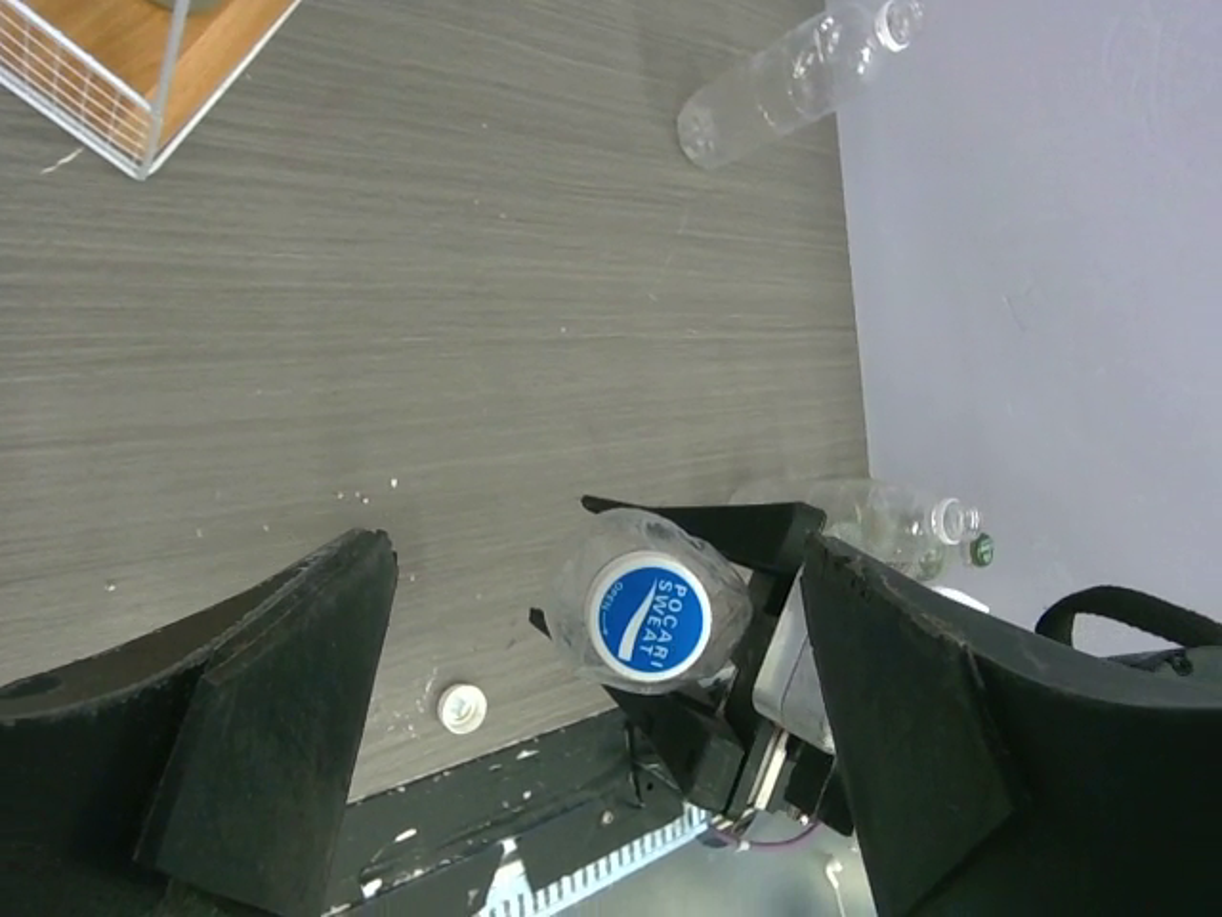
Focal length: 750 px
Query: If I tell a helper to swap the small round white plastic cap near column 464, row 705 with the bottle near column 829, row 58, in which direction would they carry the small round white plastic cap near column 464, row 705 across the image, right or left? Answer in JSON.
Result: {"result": "right"}
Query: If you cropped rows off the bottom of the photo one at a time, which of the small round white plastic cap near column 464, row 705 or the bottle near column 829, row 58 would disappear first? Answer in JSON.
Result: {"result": "the small round white plastic cap"}
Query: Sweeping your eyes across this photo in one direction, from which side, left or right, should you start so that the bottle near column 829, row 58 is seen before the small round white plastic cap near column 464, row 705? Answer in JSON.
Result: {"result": "right"}
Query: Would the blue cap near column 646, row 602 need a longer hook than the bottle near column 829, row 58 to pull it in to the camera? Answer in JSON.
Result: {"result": "no"}
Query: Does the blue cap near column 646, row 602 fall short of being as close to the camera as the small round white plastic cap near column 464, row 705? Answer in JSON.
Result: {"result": "no"}
